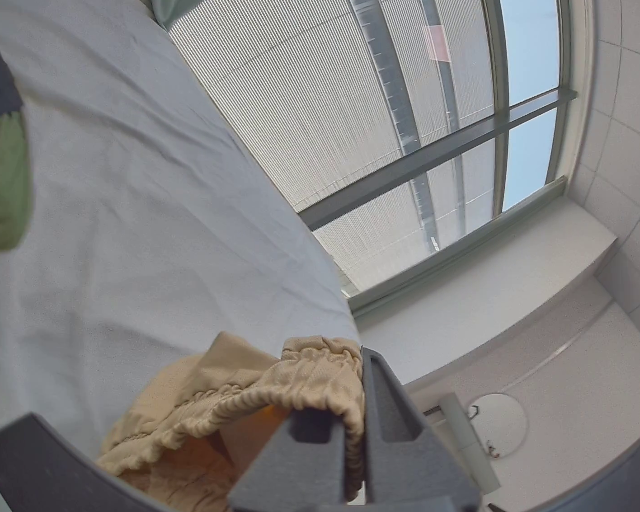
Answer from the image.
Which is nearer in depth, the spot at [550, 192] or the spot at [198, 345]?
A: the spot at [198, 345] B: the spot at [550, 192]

A

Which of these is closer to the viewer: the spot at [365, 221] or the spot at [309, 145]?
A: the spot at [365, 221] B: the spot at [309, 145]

B

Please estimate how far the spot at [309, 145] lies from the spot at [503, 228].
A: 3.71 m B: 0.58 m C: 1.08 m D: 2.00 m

D

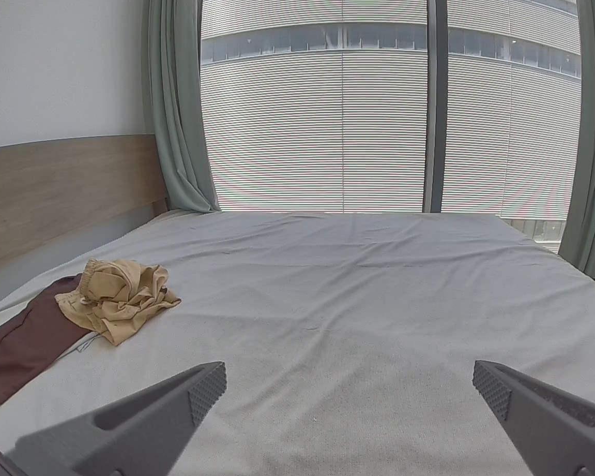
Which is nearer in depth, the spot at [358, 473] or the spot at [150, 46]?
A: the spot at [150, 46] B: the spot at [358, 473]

B

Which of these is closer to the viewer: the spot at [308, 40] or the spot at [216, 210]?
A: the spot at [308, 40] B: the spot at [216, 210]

A

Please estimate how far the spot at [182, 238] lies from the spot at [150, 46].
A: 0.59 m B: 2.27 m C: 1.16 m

C

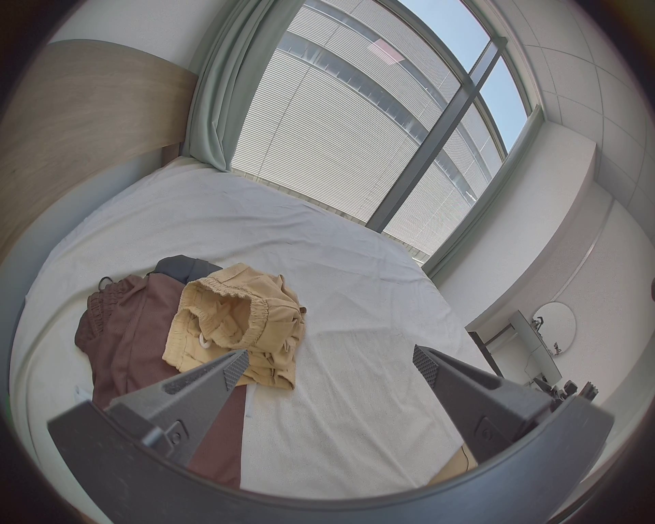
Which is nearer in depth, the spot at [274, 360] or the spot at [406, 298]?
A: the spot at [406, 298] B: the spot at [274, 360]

B

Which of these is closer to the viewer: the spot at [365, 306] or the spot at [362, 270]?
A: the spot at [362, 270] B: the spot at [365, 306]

B

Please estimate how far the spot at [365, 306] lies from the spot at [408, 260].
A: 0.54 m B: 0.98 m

B

